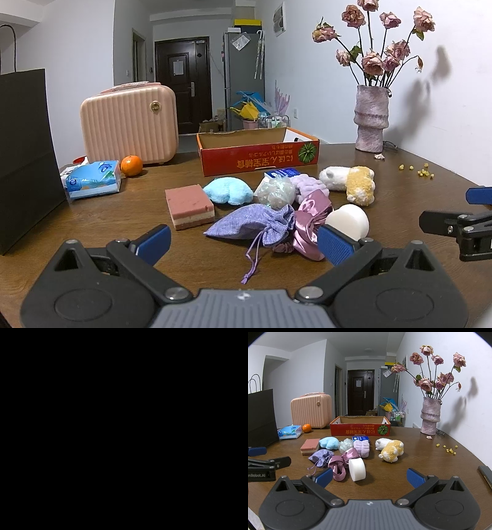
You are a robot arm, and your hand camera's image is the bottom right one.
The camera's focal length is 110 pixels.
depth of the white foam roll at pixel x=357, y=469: 0.27 meters
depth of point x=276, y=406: 2.73 meters
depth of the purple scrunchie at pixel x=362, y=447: 0.40 meters
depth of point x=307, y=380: 2.44 meters
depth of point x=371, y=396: 4.67 meters
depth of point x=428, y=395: 0.58 meters
